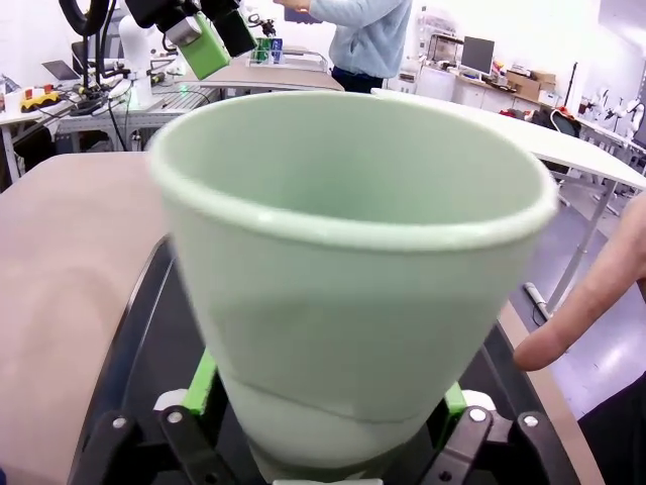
- How far into the scene is the spot at (88, 114), counting from the camera, in inches? No need to be exact. Don't use digits.
- Forty-seven inches
- Find which of the spot at (456, 275) and the spot at (615, 168) lies farther from the camera.
- The spot at (615, 168)
- From where this photo was taken, how far away is the spot at (404, 123), in inches? No need to be exact. Don't use digits.
- Four inches
- Between the spot at (70, 63) and the spot at (505, 358), how far is it, in inches? No need to be exact. Don't use digits.
- One hundred sixty-nine inches
- Does the spot at (70, 63) appear deeper in the image than the spot at (505, 358)? (Y/N)
- Y
- Give me the range from the camera to the spot at (325, 15). Answer in inches. No need to be exact. Don't use digits.
- Forty-six inches
- Measure the spot at (615, 168) to the spot at (404, 123), straight line. Answer in inches. No need to be exact. Don't use digits.
- Fifty-eight inches
- distance from the spot at (456, 275) to the spot at (325, 15), in inches? No need to be exact. Don't use digits.
- Fifty-seven inches
